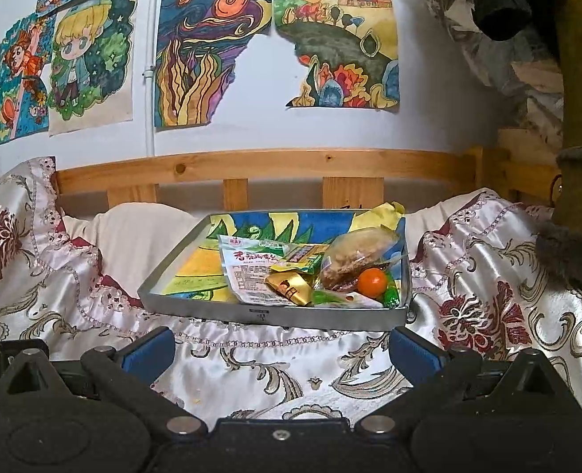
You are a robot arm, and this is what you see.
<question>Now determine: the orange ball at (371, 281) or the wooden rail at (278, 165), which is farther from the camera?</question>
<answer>the wooden rail</answer>
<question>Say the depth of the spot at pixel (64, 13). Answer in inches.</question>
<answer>21.7 in</answer>
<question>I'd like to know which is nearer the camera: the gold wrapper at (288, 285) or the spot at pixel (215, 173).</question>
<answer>the gold wrapper at (288, 285)</answer>
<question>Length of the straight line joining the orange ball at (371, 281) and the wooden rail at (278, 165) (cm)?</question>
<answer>33.1 cm</answer>
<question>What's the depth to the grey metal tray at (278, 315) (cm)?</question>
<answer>36.1 cm</answer>
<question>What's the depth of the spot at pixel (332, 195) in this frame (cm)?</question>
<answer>60.9 cm</answer>
